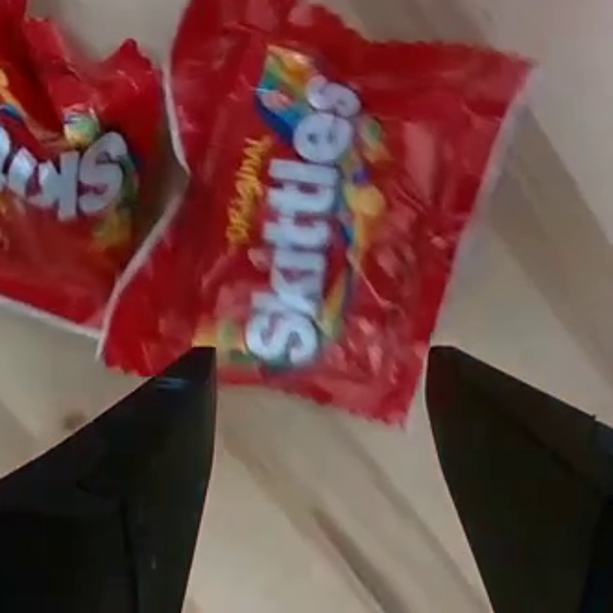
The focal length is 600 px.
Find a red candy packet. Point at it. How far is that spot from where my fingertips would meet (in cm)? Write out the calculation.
Where the fingertips would meet: pixel (338, 378), depth ≈ 10.9 cm
Red candy packet: pixel (342, 130), depth ≈ 11.2 cm
Forward = object depth − fingertip depth = 11.2 − 10.9 = 0.3 cm
Right of the fingertips ≈ 0.1 cm
Down from the fingertips ≈ -4.6 cm
Straight-line distance = √(forward² + right² + down²) = √(0.3² + 0.1² + (-4.6)²) = 4.6 cm
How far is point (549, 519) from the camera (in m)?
0.070
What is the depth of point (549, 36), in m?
0.121
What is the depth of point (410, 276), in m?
0.123
